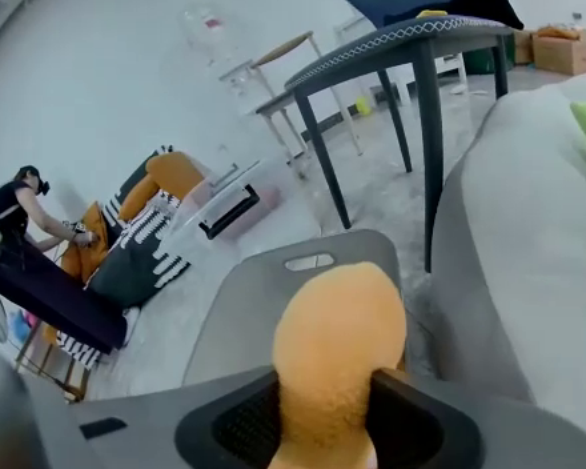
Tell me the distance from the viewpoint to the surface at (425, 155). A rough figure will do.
24 cm
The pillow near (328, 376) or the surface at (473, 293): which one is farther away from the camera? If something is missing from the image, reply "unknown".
the surface at (473, 293)
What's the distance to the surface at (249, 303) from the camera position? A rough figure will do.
32 cm
